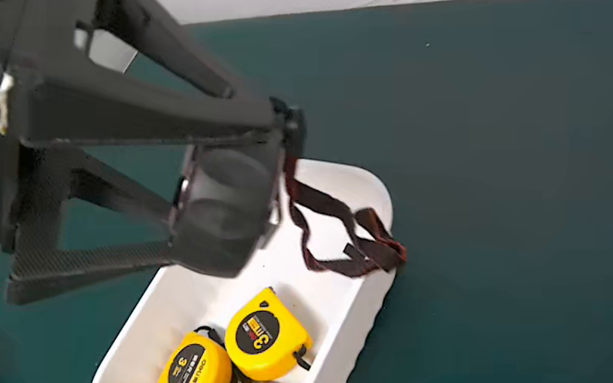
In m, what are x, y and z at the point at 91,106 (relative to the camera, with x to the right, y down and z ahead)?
(-0.056, -0.020, 0.132)

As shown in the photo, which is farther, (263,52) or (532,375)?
(263,52)

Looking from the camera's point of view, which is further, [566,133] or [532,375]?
[566,133]

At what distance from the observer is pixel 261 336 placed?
0.376 m

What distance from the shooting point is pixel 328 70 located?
2.013 ft

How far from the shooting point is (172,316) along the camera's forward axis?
40.3 cm

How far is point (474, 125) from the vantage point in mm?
482

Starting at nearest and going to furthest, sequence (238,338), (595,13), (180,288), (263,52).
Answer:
(238,338) < (180,288) < (595,13) < (263,52)

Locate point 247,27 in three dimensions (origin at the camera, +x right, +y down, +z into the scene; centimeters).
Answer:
(-8.8, -20.9, 75.2)

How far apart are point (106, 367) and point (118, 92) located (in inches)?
11.06

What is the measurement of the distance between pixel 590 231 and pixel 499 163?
3.48 inches

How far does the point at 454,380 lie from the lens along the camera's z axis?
0.342 meters

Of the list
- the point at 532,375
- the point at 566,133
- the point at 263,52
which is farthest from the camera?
the point at 263,52

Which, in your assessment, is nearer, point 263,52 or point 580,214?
point 580,214

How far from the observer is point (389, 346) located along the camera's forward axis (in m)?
0.372

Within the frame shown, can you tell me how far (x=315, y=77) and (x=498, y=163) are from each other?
242mm

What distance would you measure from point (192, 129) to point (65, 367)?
403 mm

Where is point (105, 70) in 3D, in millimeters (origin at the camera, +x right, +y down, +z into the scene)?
(-54, -30, 137)

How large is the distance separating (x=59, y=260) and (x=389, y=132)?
0.380 meters

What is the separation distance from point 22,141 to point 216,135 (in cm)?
5.8

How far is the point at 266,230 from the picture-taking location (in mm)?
174

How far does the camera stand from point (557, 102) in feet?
1.529

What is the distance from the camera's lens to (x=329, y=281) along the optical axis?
0.424 m
